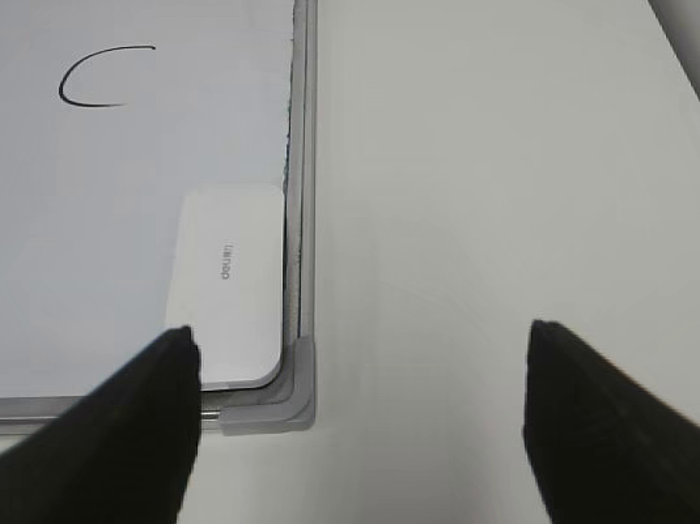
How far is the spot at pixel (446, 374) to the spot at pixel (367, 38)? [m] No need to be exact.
0.30
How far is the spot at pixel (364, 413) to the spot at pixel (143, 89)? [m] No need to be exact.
0.30
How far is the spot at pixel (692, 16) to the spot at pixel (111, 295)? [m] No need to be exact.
0.48
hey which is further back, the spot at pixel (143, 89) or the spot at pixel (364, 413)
spot at pixel (143, 89)
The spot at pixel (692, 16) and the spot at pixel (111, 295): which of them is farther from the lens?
spot at pixel (692, 16)
